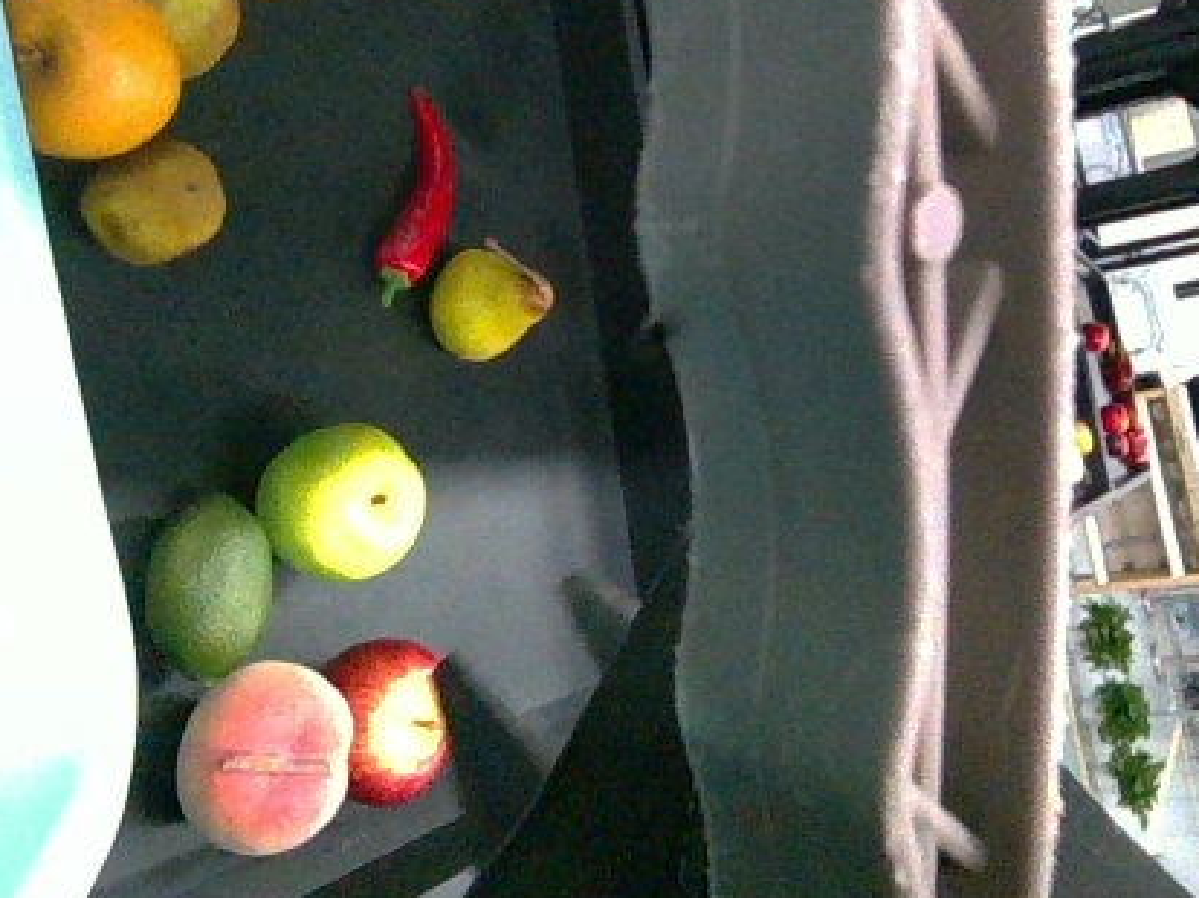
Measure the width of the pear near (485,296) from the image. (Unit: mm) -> approx. 73mm
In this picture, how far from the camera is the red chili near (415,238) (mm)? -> approx. 727mm
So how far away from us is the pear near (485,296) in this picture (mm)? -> approx. 738mm
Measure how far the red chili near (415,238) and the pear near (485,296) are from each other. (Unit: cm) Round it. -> approx. 6cm
